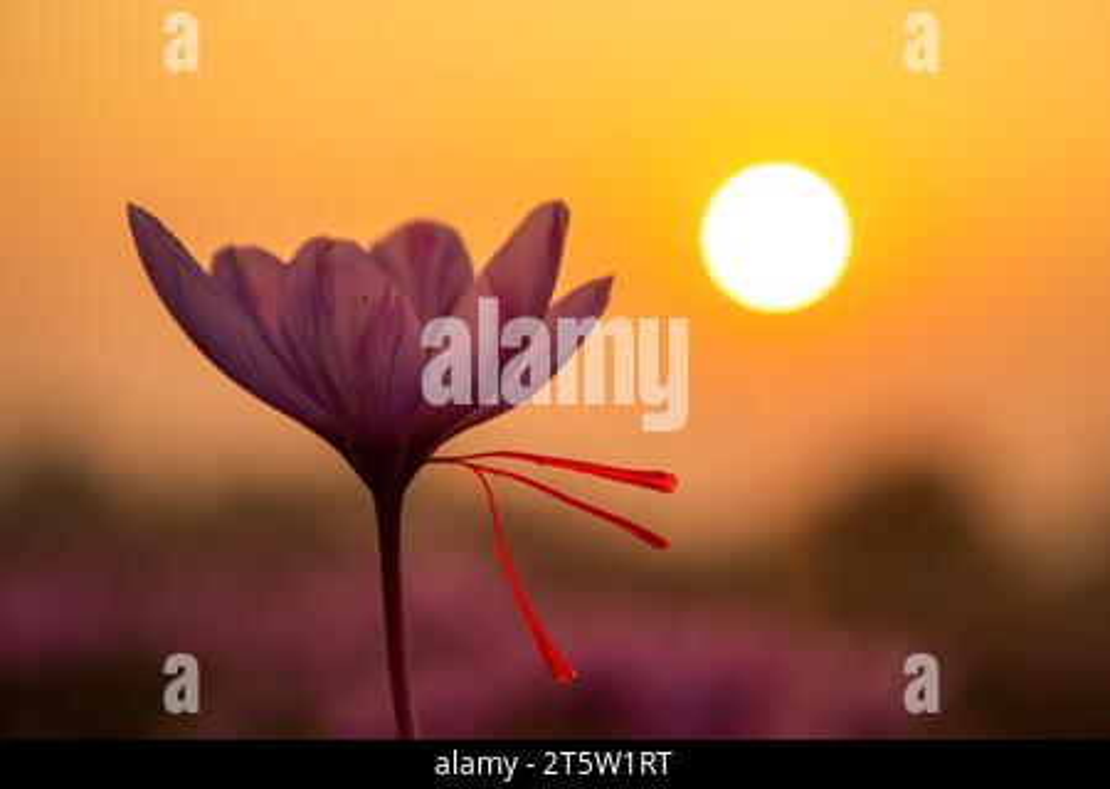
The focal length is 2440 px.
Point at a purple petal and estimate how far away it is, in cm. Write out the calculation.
Pixel: (220, 324)
Edge pixels: (129, 205), (324, 435)
Size in the image = sqrt((324 - 129)^2 + (435 - 205)^2) = 302 px
True size: about 3.1 cm
Distance from the camera = focal length * true size / size in the image = 2440 * 3.1 / 302 = 25.0 cm
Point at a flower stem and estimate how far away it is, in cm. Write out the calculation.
Pixel: (395, 612)
Edge pixels: (386, 496), (405, 738)
Size in the image = sqrt((405 - 386)^2 + (738 - 496)^2) = 243 px
True size: about 2.4 cm
Distance from the camera = focal length * true size / size in the image = 2440 * 2.4 / 243 = 24.1 cm
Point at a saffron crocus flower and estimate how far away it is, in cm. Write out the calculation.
Pixel: (376, 366)
Edge pixels: (129, 208), (667, 543)
Size in the image = sqrt((667 - 129)^2 + (543 - 208)^2) = 634 px
True size: about 6.6 cm
Distance from the camera = focal length * true size / size in the image = 2440 * 6.6 / 634 = 25.4 cm
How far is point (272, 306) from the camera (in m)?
0.256
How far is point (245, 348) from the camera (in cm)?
24.9
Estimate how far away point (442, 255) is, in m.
0.276
